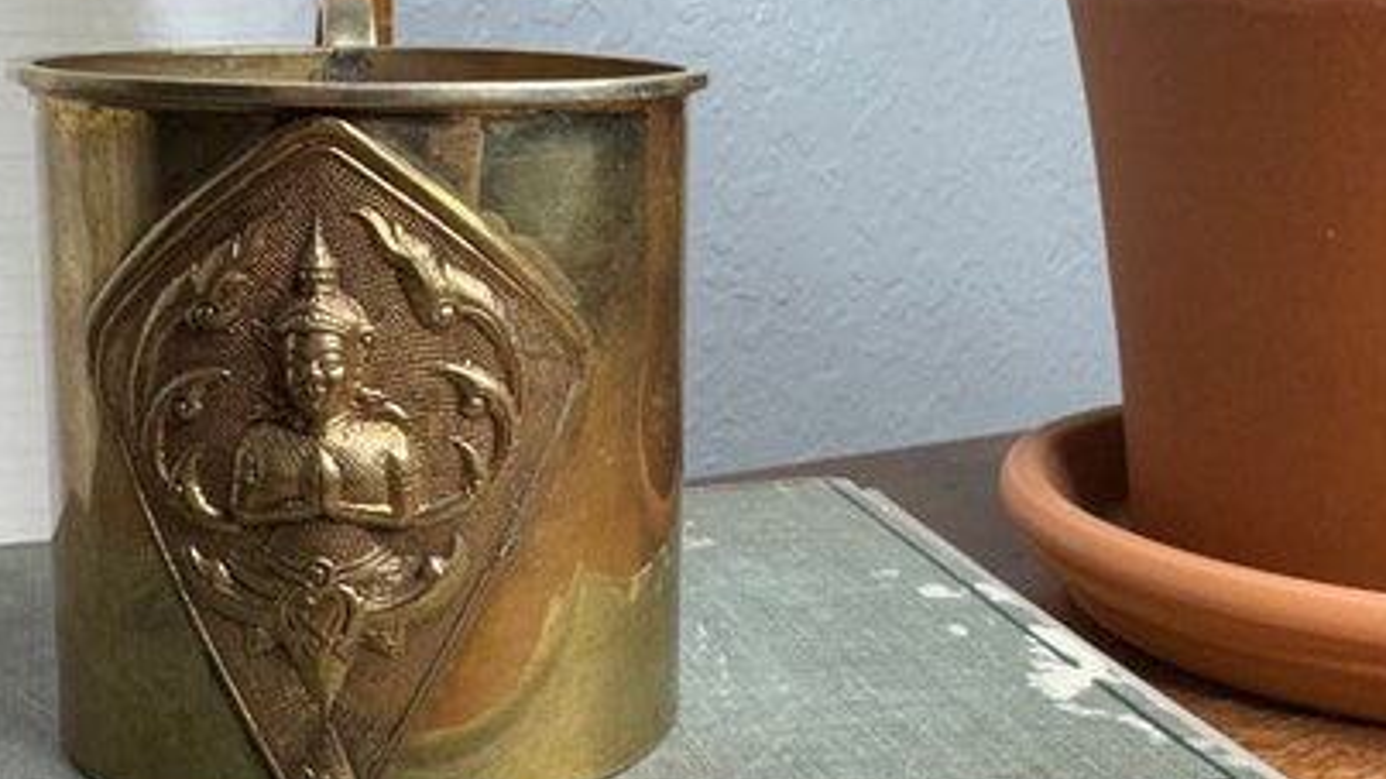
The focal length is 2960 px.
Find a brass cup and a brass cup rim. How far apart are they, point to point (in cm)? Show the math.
Brass cup: pixel (361, 427), depth: about 33.0 cm
Brass cup rim: pixel (355, 80), depth: about 39.9 cm
Difference across the image: about 4.6 cm
Depth difference = 39.9 - 33.0 = 6.9 cm
Distance = sqrt(difference across the image^2 + depth difference^2) = sqrt(4.6^2 + 6.9^2) = 8.3 cm
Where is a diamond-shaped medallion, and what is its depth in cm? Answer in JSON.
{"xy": [331, 437], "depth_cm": 32.9}
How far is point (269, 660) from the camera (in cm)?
33.6
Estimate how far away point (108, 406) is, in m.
0.340
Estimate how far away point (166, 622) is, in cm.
34.0
